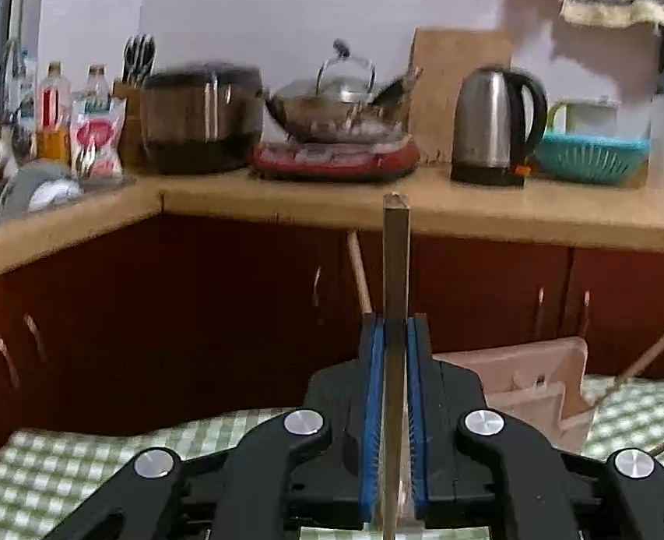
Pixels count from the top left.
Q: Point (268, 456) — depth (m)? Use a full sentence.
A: From the viewpoint of this photo, point (268, 456) is 0.071 meters away.
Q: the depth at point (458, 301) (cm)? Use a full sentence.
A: The camera sees point (458, 301) at a depth of 72.6 centimeters.
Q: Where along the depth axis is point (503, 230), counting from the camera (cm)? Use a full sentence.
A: From where the picture was taken, point (503, 230) is about 65.6 centimeters away.
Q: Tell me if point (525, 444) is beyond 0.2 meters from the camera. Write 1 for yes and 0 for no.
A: 0
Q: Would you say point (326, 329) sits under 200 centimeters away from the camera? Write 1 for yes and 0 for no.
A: 1
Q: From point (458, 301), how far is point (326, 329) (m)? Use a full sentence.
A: The vector from point (458, 301) to point (326, 329) has a length of 0.231 meters.
